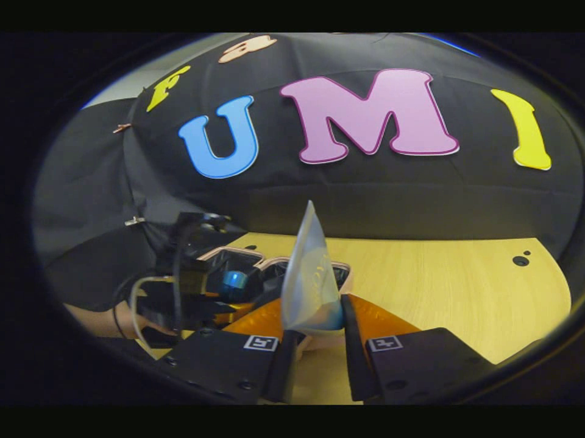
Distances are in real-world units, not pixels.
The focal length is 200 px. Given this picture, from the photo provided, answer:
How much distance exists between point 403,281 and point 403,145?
1.131 ft

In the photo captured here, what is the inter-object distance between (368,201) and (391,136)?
0.197 metres

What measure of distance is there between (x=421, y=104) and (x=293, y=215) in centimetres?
50.9

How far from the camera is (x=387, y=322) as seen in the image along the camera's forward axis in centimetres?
8.2

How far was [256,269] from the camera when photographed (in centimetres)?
43.5

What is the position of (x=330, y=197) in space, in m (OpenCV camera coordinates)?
(0.103, -0.067, 0.518)

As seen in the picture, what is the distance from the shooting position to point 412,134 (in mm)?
322

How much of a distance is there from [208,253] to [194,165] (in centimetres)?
33.2

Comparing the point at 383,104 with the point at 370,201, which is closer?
the point at 383,104

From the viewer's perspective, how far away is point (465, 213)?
345 millimetres

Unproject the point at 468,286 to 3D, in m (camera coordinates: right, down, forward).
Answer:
(0.355, 0.160, 0.250)

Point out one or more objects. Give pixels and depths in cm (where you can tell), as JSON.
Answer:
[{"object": "blue bottle cap", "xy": [233, 280]}, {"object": "wooden table", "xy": [445, 286], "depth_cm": 28.6}]

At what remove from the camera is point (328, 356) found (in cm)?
23.8

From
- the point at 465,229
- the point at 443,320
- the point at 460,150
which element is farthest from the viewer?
the point at 465,229

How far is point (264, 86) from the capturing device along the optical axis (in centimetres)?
42.7

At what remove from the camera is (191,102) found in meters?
0.463

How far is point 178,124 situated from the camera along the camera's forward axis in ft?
1.622

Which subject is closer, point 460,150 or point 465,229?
point 460,150
